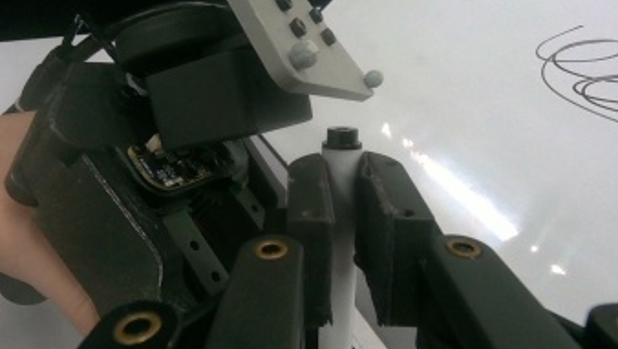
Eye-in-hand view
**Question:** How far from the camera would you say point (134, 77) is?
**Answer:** About 11.3 cm

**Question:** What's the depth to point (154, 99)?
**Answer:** About 10.4 cm

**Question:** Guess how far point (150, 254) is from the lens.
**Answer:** About 9.2 cm

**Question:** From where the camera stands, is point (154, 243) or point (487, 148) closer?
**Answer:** Point (154, 243)

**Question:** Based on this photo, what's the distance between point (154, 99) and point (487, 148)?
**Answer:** About 18.7 cm

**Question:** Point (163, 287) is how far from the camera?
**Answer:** About 9.2 cm

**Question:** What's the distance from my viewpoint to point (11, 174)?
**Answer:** About 10.7 cm

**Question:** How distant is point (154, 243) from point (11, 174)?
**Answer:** About 5.0 cm

